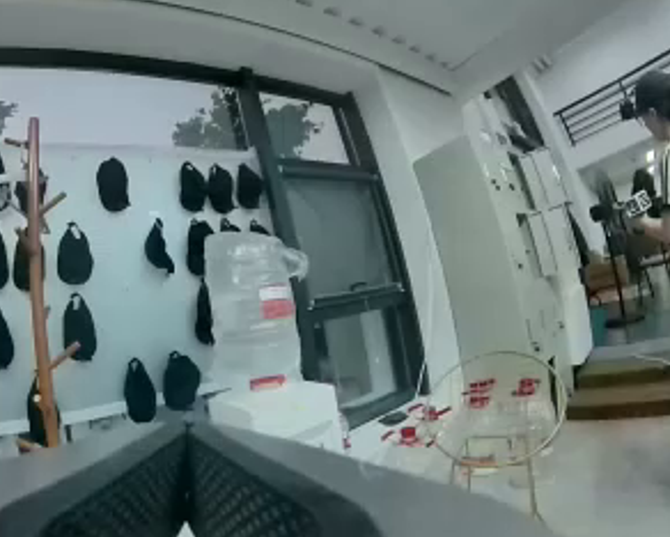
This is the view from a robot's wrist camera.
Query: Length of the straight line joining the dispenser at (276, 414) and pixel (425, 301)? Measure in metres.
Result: 1.65
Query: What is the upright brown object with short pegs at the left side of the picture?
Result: A wooden coat rack
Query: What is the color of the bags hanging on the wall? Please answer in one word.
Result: Black
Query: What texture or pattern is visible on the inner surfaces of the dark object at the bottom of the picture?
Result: A mesh-like grid pattern
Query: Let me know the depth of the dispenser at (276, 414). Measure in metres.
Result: 0.91
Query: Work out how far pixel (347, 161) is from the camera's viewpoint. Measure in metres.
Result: 2.58
